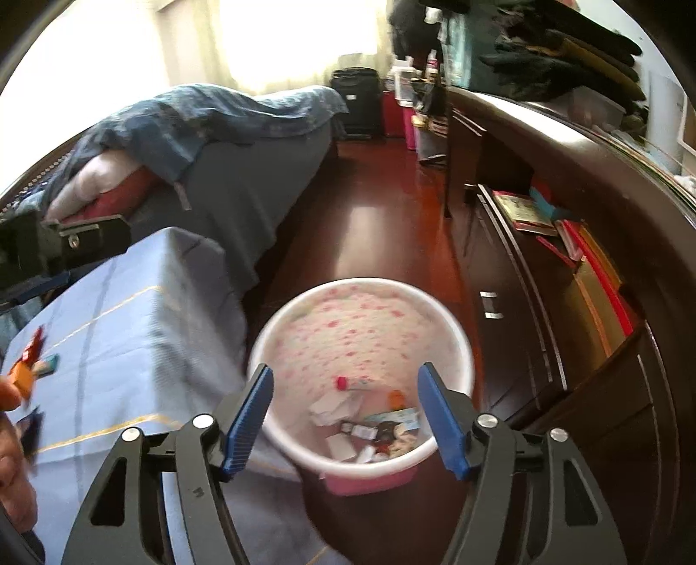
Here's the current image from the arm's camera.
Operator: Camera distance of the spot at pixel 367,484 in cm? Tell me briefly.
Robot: Looks like 38.2cm.
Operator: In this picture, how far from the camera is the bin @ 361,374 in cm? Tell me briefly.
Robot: 46.3cm, roughly.
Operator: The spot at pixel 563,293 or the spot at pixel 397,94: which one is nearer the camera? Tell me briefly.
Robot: That's the spot at pixel 563,293.
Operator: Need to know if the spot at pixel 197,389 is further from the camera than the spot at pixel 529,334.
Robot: nope
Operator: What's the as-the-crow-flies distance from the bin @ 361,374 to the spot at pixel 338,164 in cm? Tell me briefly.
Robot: I'd say 169.7cm.
